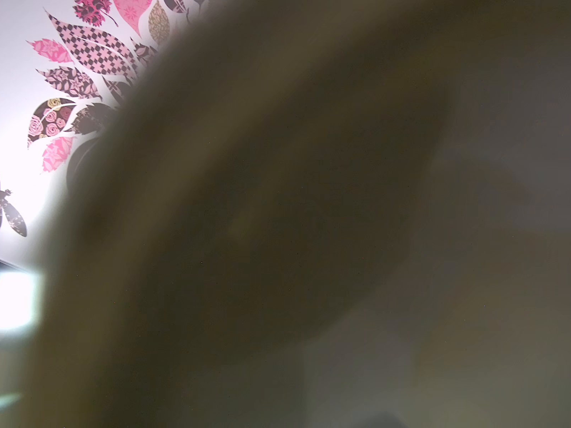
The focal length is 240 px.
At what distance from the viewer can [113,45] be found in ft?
1.61

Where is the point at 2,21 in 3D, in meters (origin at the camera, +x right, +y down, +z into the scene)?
(-0.615, -0.392, 0.443)

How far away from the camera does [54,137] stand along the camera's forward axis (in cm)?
51.2

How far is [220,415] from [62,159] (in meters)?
0.69

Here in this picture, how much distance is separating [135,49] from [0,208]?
0.50 metres

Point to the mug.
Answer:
(300, 222)

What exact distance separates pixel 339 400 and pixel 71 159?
0.73m

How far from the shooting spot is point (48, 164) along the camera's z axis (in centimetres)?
52.3

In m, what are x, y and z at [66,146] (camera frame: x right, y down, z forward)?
(-0.528, -0.151, 0.520)

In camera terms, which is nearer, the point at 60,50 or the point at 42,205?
the point at 60,50

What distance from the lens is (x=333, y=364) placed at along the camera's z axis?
0.09 metres

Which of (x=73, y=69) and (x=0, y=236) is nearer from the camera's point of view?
(x=73, y=69)

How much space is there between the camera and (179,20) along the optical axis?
50.1cm

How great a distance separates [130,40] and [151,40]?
47mm

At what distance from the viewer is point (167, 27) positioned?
500 mm

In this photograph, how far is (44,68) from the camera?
18.79 inches

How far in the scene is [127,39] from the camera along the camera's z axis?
49.2cm

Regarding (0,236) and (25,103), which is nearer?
(25,103)
